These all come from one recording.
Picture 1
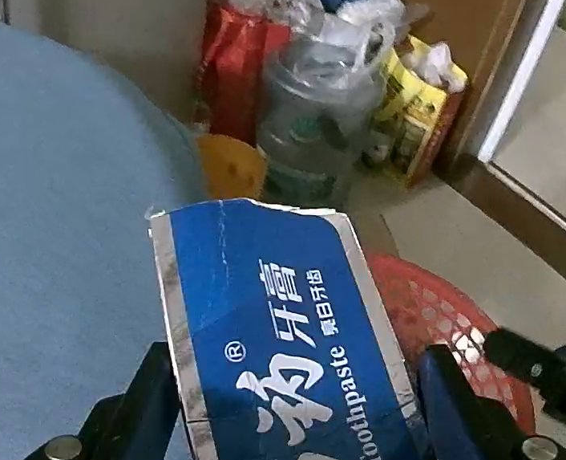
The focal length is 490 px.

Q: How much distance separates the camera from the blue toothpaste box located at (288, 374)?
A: about 0.107 m
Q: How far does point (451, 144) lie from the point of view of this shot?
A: about 1.305 m
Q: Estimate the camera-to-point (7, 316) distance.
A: about 0.227 m
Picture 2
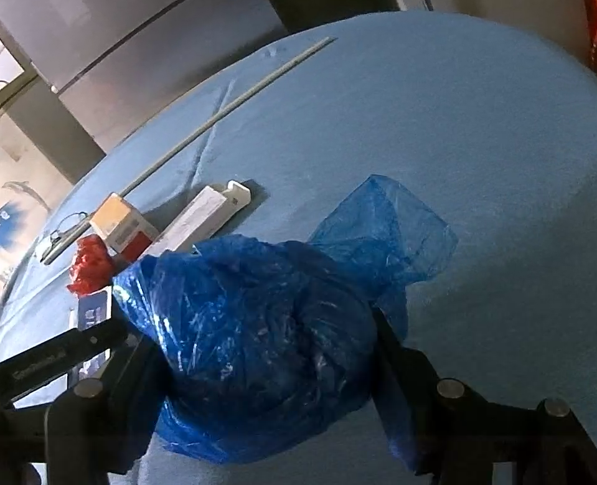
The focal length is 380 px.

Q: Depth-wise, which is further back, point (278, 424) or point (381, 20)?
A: point (381, 20)
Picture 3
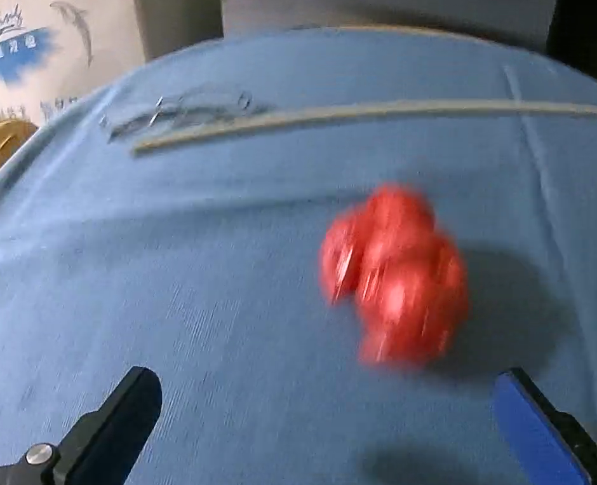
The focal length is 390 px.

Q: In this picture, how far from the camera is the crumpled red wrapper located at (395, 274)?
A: about 0.141 m
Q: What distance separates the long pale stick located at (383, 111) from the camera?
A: about 0.298 m
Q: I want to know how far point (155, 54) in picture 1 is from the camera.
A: about 0.982 m
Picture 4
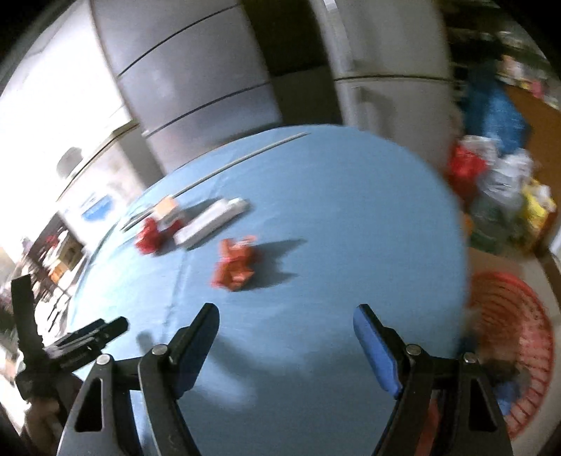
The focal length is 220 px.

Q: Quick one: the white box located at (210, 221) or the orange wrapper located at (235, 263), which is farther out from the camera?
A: the white box
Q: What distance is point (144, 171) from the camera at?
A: about 0.932 m
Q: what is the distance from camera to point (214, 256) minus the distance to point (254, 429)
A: about 0.158 m
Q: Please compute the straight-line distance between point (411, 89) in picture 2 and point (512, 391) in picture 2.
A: about 0.280 m
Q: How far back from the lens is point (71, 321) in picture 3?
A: about 0.174 m
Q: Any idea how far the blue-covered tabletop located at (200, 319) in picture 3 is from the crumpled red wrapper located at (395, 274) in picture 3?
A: about 0.091 m
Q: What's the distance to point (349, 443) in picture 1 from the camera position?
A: about 0.102 m
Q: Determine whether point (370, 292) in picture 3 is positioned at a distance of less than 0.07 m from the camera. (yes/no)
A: no
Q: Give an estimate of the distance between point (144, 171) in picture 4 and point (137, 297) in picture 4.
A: about 0.968 m
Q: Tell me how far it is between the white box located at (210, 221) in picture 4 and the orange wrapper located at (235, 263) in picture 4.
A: about 0.118 m
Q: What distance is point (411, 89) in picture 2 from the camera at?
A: about 0.329 m
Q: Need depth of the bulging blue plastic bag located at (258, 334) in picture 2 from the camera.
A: about 0.089 m
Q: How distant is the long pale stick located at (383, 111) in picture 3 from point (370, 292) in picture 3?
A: about 0.202 m
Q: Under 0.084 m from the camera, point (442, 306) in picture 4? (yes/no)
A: no
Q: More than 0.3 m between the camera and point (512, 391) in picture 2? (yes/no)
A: no
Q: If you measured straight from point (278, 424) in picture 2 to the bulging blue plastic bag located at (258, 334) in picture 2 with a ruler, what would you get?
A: about 0.025 m
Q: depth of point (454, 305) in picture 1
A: about 0.355 m
